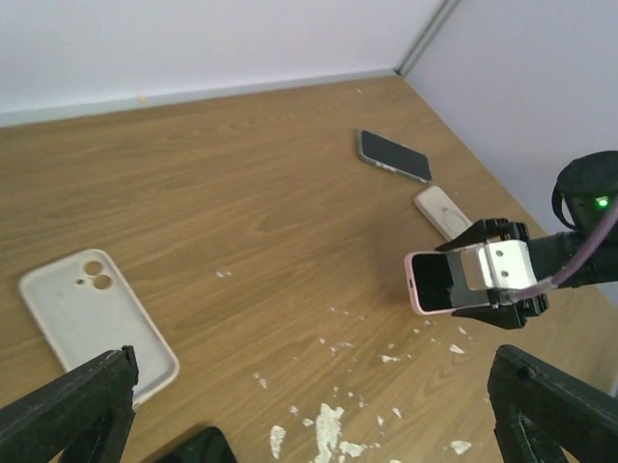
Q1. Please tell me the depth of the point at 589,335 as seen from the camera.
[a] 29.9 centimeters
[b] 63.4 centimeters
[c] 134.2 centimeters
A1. [b] 63.4 centimeters

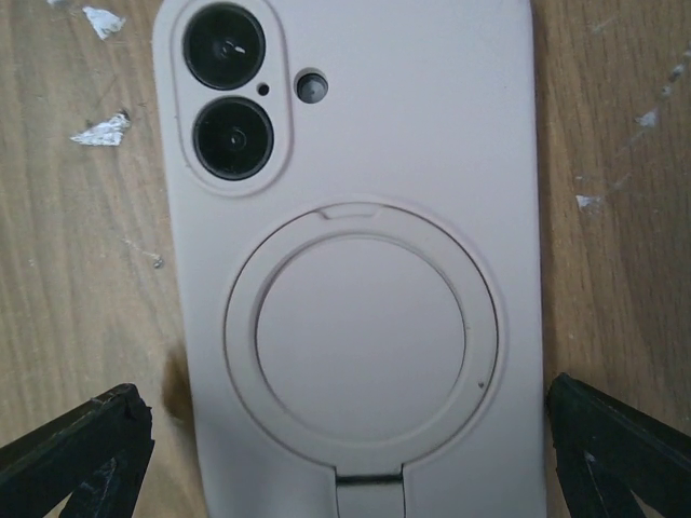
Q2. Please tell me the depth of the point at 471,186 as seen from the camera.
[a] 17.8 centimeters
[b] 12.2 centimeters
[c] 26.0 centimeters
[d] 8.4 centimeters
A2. [d] 8.4 centimeters

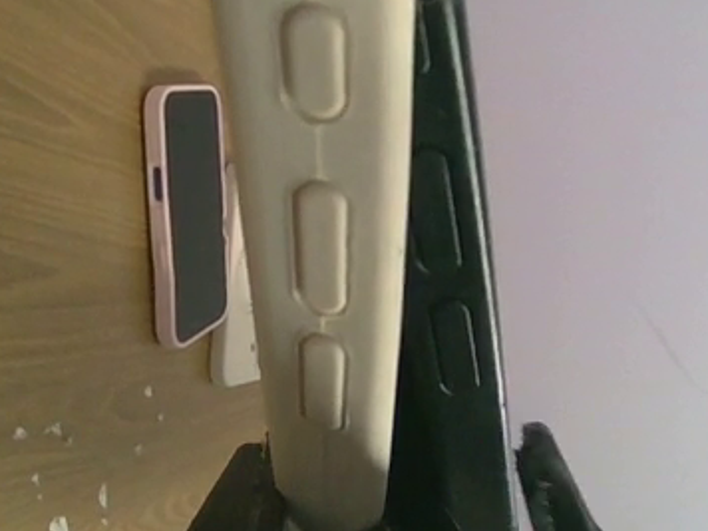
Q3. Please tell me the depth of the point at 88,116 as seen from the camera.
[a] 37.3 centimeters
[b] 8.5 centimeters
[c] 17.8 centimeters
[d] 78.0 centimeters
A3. [a] 37.3 centimeters

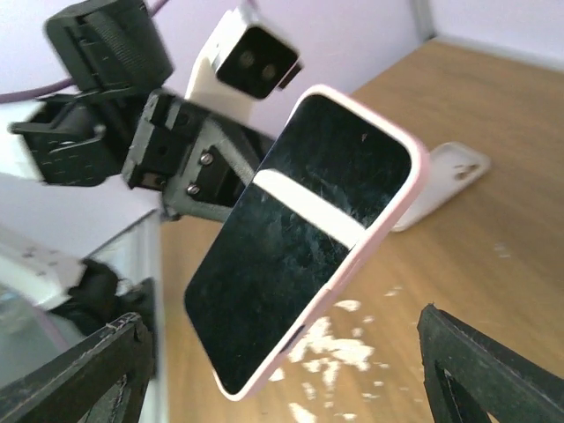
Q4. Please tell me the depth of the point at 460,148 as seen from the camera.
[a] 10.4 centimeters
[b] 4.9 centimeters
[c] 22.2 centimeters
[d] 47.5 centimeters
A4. [d] 47.5 centimeters

